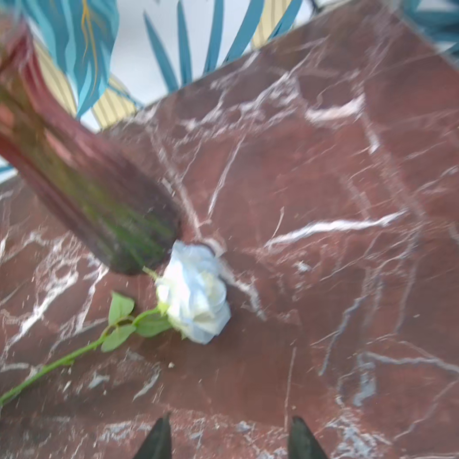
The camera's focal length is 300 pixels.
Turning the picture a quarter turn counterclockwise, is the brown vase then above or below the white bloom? below
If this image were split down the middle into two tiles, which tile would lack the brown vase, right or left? right
